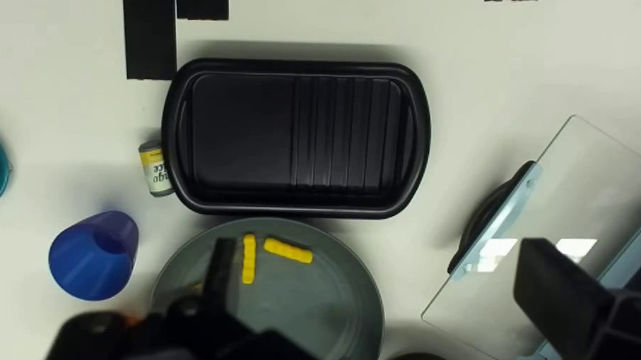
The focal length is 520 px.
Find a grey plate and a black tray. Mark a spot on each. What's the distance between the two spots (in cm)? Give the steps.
Grey plate: at (312, 299), depth ≈ 58.1 cm
Black tray: at (296, 135), depth ≈ 53.0 cm
Difference in the image plane ≈ 18.0 cm
Depth difference = 58.1 - 53.0 = 5.1 cm
Distance = √(difference in the image plane² + depth difference²) = √(18.0² + 5.1²) = 18.7 cm
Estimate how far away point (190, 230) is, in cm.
56.6
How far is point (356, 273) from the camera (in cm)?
55.7
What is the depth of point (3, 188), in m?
0.548
